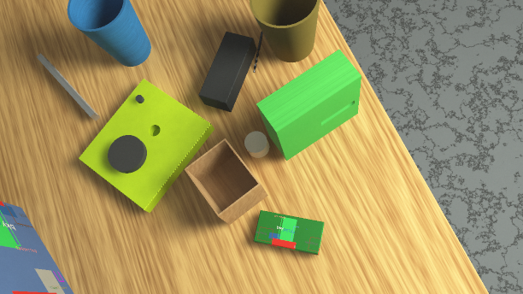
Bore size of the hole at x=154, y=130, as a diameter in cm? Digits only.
1.6
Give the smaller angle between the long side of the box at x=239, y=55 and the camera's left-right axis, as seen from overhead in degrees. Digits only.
69
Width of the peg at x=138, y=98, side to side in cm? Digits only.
1.0
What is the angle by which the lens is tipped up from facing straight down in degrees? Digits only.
22
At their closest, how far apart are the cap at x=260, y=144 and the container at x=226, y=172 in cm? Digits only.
1.4
